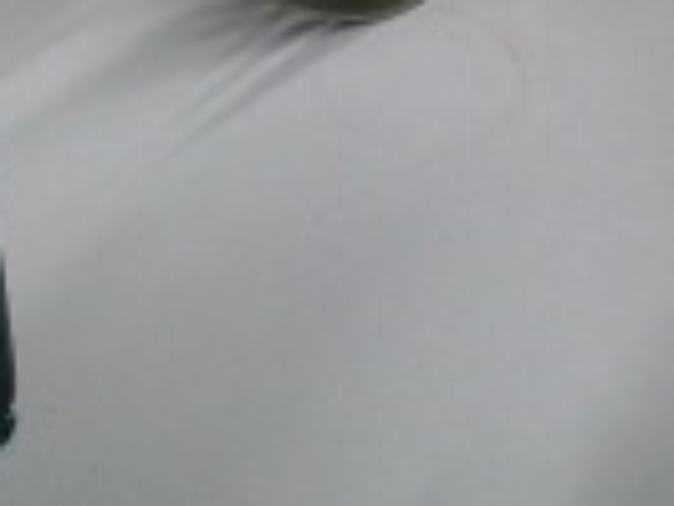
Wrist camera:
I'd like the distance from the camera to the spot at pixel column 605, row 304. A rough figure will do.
0.18 metres
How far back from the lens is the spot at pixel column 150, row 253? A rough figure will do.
0.18 metres
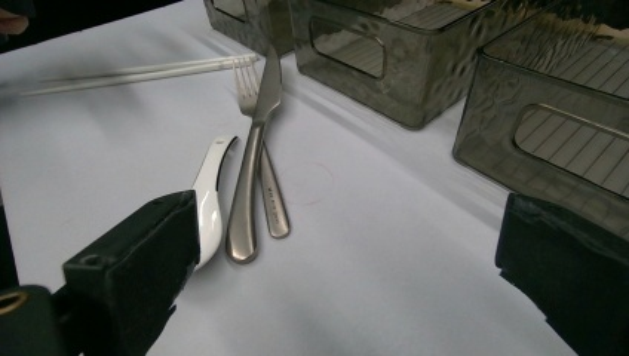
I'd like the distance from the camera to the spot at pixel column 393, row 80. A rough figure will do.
0.23 metres
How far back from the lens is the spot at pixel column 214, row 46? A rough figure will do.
0.39 metres
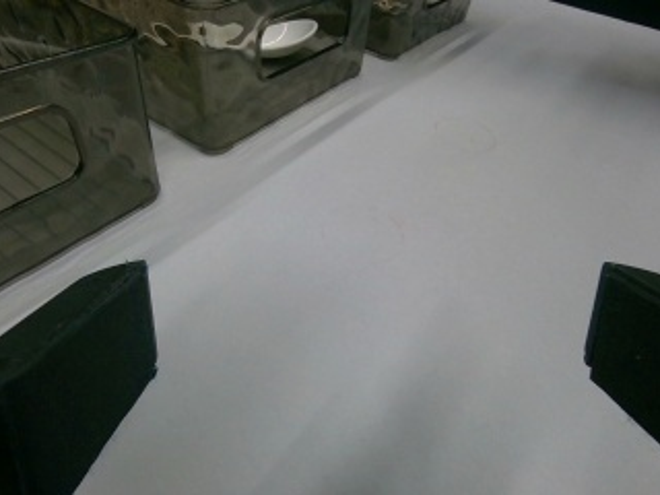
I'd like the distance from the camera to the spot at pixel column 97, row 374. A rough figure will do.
0.07 metres
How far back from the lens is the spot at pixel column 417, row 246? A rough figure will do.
0.21 metres
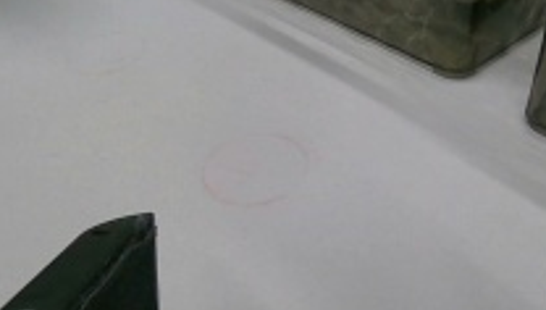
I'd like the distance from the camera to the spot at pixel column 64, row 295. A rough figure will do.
0.07 metres
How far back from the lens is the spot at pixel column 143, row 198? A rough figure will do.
0.20 metres
